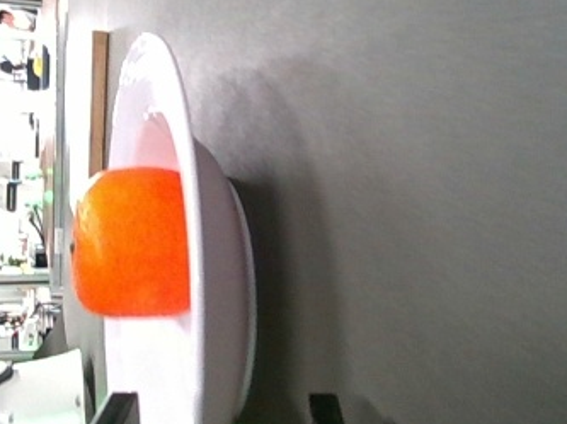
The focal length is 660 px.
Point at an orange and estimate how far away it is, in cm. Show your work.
Location: (130, 263)
Endpoints: (126, 169), (132, 316)
Span in the image = √((132 − 126)² + (316 − 169)²) = 147 px
Actual span ≈ 5.7 cm
Distance from the camera = focal length × actual span ÷ span in the image = 660 × 5.7 ÷ 147 = 25.6 cm
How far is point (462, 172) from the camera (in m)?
0.128
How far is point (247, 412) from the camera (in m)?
0.244
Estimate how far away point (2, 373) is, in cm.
80.5
